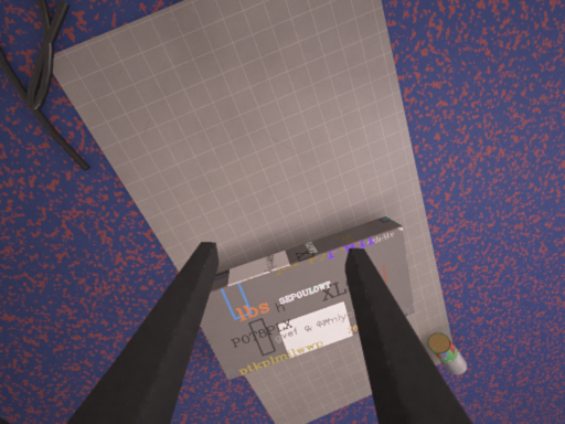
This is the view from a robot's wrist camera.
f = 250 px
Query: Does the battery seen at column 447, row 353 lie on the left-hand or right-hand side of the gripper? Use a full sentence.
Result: Aligning the TCP with the battery seen at column 447, row 353 requires a shift to the right.
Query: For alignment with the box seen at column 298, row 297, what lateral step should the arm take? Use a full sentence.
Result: Compared with the fingertips, the box seen at column 298, row 297 sits off to the side by 1.4 centimetres to the right.
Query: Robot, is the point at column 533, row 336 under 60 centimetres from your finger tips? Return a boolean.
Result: true
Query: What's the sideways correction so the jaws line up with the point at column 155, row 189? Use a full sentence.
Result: The left/right displacement of the point at column 155, row 189 relative to the tool tip is 11.5 centimetres to the left.
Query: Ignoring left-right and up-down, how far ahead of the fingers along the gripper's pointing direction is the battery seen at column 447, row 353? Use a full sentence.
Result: For the fingertips to be even with the battery seen at column 447, row 353, the arm must advance 6.1 centimetres.
